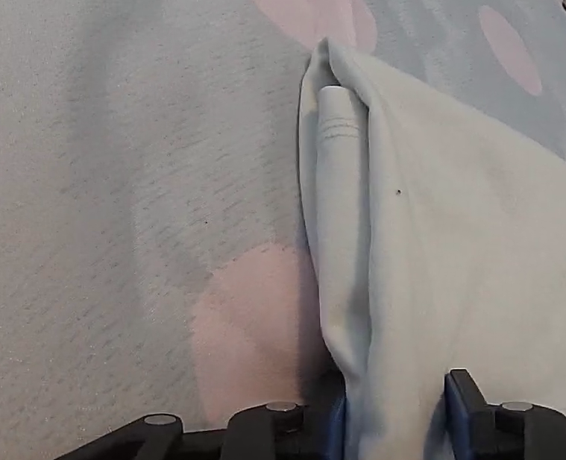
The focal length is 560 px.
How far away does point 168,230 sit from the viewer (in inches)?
5.47

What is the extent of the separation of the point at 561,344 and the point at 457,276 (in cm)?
5.4

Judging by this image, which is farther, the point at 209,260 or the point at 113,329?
the point at 209,260

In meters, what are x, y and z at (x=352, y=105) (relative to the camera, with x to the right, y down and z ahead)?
(0.021, -0.039, 0.171)

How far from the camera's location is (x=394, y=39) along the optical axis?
9.60 inches

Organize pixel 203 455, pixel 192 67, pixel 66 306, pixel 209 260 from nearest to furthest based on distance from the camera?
pixel 203 455
pixel 66 306
pixel 209 260
pixel 192 67

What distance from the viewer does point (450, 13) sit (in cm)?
29.9

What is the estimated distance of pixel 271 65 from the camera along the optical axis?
185 millimetres

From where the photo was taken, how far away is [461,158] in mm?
183

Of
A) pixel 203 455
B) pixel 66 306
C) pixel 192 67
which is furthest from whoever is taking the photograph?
pixel 192 67

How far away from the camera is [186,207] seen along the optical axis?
0.474 ft

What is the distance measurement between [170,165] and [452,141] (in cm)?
9.7

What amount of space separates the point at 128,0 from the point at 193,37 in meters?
0.025

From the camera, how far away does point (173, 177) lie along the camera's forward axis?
0.146 metres

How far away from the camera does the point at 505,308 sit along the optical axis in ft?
0.544

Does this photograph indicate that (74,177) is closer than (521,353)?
Yes

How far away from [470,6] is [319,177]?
24.0cm

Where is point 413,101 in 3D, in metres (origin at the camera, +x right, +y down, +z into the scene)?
(0.045, -0.045, 0.189)

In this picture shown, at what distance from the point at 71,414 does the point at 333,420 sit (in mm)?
55

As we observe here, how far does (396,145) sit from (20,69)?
0.366 ft

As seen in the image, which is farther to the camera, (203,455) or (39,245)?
(39,245)

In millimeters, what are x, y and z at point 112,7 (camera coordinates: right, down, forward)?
(-54, -66, 155)

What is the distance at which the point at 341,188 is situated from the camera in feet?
0.499
